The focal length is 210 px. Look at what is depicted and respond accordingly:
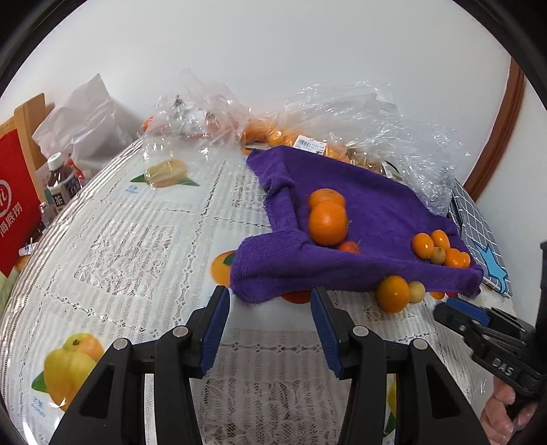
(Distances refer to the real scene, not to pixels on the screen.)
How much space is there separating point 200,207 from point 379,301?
19.4 centimetres

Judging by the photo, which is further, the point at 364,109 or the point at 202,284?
the point at 364,109

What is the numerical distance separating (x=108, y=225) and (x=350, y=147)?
1.413ft

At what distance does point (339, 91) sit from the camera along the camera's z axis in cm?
35.6

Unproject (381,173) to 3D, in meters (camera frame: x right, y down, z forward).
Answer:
(0.220, -0.127, 0.364)

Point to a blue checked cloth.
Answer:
(479, 239)

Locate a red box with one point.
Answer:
[17,205]

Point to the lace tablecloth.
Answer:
(136, 257)

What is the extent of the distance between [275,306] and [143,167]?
24.1 centimetres

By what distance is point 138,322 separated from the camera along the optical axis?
111 mm

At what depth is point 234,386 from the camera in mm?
101

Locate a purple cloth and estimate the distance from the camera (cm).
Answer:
(376,205), 30.2 cm

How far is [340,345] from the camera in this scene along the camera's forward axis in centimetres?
6.9

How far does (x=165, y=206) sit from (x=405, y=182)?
0.40m

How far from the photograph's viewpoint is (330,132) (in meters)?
0.38

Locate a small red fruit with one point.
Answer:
[348,246]

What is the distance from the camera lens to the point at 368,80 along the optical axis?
33.7 centimetres

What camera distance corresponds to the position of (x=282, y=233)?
147 mm

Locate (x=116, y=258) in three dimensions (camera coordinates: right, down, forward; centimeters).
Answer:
(-12.6, 1.7, 13.8)

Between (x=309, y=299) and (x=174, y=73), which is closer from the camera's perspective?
(x=309, y=299)

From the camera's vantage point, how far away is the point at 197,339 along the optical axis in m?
0.07

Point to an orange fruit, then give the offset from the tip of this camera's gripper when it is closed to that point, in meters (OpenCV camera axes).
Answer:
(392,293), offset (0.104, 0.013, 0.021)
